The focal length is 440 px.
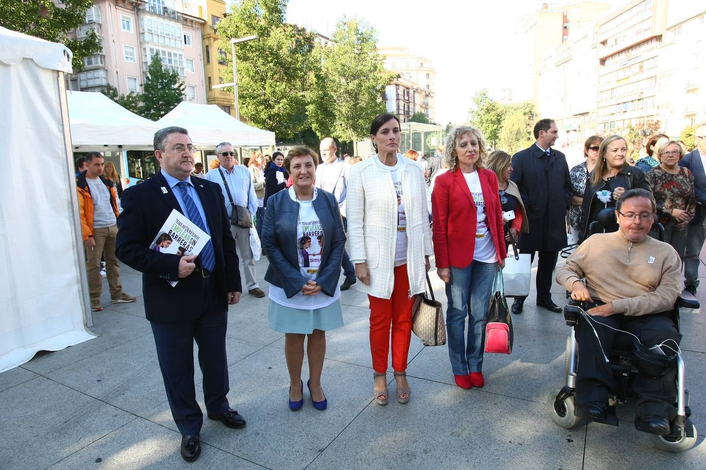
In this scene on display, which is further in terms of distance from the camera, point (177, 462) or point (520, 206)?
point (520, 206)

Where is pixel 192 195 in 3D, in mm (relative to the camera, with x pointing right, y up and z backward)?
(-979, 244, -2682)

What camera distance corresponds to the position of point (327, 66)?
112 feet

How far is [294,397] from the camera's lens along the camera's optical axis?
312 centimetres

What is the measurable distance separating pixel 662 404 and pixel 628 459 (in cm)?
37

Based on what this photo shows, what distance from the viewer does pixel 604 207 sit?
14.0 feet

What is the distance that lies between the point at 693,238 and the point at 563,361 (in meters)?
3.11

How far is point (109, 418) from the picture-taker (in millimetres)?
3090

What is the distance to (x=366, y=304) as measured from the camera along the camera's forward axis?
540cm

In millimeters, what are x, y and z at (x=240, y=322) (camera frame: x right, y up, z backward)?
(-1262, -985, -4938)

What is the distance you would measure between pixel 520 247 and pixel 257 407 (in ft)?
10.9

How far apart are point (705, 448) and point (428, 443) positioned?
1561 mm

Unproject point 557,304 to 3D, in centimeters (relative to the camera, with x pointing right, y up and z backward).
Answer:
(244, -83, -525)

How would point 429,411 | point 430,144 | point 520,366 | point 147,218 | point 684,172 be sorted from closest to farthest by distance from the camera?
point 147,218 → point 429,411 → point 520,366 → point 684,172 → point 430,144

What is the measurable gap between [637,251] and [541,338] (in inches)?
65.2

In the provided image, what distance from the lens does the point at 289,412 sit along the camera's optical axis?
309 centimetres

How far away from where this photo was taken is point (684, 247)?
17.4 ft

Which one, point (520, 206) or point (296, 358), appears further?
point (520, 206)

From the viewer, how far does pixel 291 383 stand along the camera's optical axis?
10.3 ft

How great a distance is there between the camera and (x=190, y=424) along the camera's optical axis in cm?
270

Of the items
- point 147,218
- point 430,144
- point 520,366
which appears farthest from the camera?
point 430,144

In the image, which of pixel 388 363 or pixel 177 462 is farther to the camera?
pixel 388 363

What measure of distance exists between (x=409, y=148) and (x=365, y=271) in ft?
77.8
